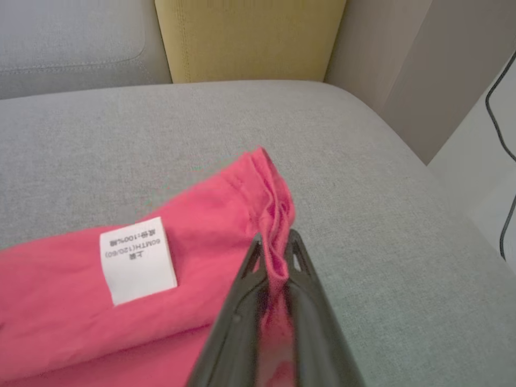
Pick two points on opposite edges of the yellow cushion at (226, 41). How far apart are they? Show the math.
Actual span ≈ 29.2 cm
Edges: (164, 41), (334, 41)
Apparent span = 334 - 164 = 170 px
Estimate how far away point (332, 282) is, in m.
0.201
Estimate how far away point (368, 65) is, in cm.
42.6
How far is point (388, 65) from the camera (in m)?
0.396
